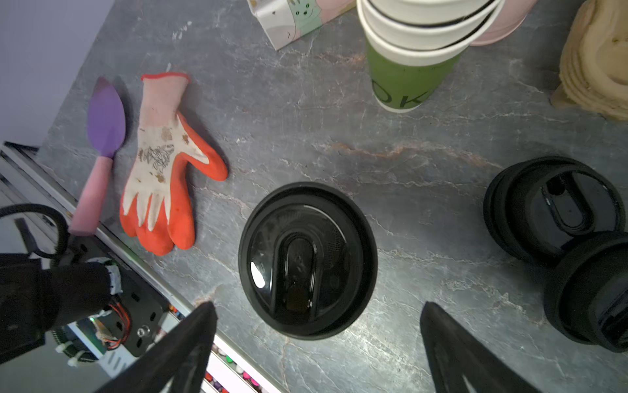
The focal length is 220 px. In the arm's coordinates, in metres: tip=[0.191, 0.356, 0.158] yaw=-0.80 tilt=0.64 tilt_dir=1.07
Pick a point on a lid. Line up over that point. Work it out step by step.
Lid: pixel (308, 251)
Going straight down, the gripper lands at: (326, 299)
Error right in the image ≈ -0.010 m
Error up in the image ≈ 0.023 m
Image right, in the arm's axes = (cos(yaw), sin(yaw)) = (cos(-0.80), sin(-0.80)) = (0.697, -0.717)
Image up, in the arm's axes = (-sin(yaw), cos(yaw)) = (0.717, 0.697)
Move = error right · image right + error up · image up = -0.010 · (0.697, -0.717) + 0.023 · (0.717, 0.697) = (0.010, 0.023) m
New position = tip + move = (0.191, 0.356) + (0.010, 0.023) = (0.201, 0.379) m
Distance to move = √(0.010² + 0.023²) = 0.025 m
Already lined up (within 0.02 m)? 0.025 ≥ 0.02, so no
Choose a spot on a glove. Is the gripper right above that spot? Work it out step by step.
Glove: pixel (155, 206)
Going straight down, the gripper lands at: (326, 299)
Error right in the image ≈ -0.232 m
Error up in the image ≈ 0.055 m
Image right, in the arm's axes = (cos(yaw), sin(yaw)) = (cos(-0.80), sin(-0.80)) = (0.697, -0.717)
Image up, in the arm's axes = (-sin(yaw), cos(yaw)) = (0.717, 0.697)
Move = error right · image right + error up · image up = -0.232 · (0.697, -0.717) + 0.055 · (0.717, 0.697) = (-0.122, 0.205) m
New position = tip + move = (0.191, 0.356) + (-0.122, 0.205) = (0.069, 0.561) m
Distance to move = √((-0.122)² + 0.205²) = 0.239 m
Lined up (within 0.02 m)? 0.239 ≥ 0.02, so no
